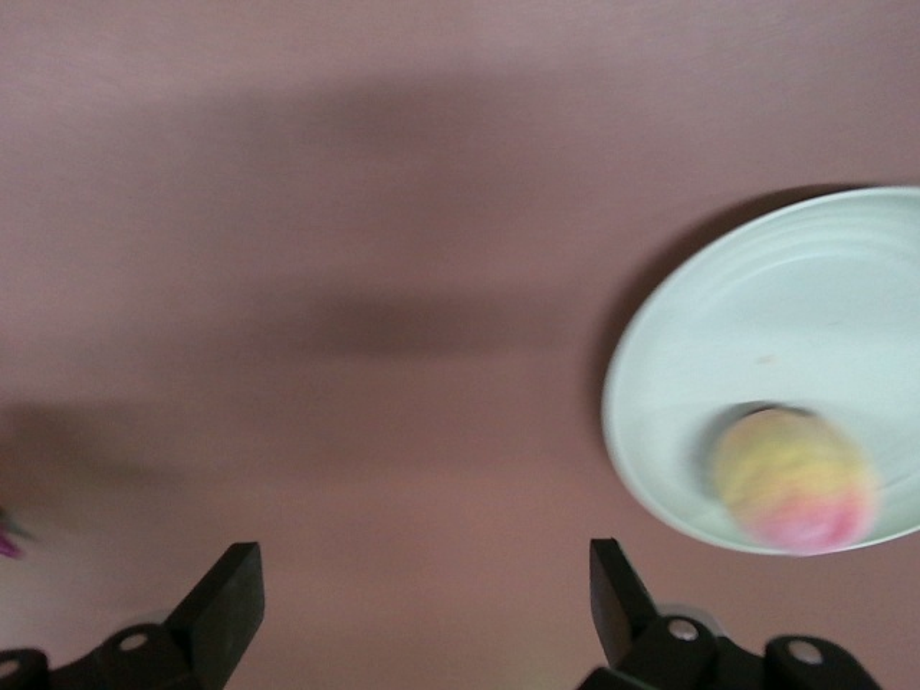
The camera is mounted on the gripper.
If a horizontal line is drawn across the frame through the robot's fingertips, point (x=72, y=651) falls below it.
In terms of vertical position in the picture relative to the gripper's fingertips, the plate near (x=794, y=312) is further up.
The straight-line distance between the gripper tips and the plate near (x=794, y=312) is 9 in.
